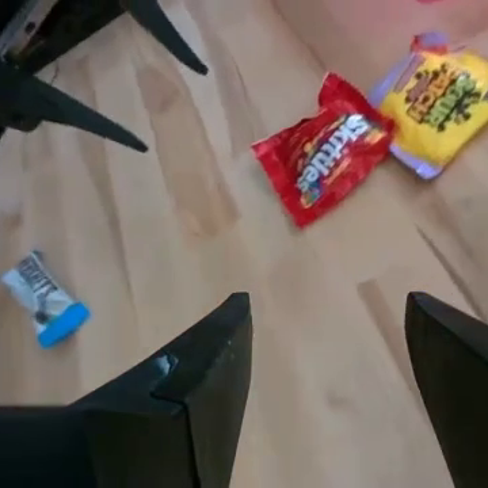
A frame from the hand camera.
Q1. If the aim is to nudge the crinkly red packet located at (320, 156) so it ends up nearer the yellow packet located at (446, 90), should the gripper contact the crinkly red packet located at (320, 156) on its left or right side from the camera's perspective?
Options: left | right
A1. left

Q2. If I'm looking into the lens and want the crinkly red packet located at (320, 156) moved next to the yellow packet located at (446, 90), do I move it to my right or left?
Options: left | right
A2. left

